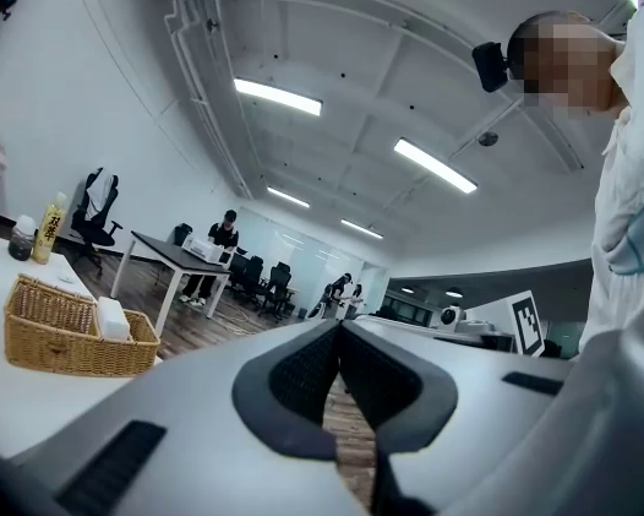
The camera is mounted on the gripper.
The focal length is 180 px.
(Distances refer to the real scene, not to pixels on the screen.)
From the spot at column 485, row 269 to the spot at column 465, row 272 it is 0.41 metres.
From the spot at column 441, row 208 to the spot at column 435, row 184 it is 0.82 metres.
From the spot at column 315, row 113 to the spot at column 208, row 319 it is 2.89 metres.
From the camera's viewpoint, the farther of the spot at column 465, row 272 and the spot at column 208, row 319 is the spot at column 465, row 272.
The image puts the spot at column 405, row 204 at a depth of 3.87 metres.
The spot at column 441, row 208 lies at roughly 3.44 metres from the camera.
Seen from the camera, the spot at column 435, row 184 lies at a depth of 2.86 metres.
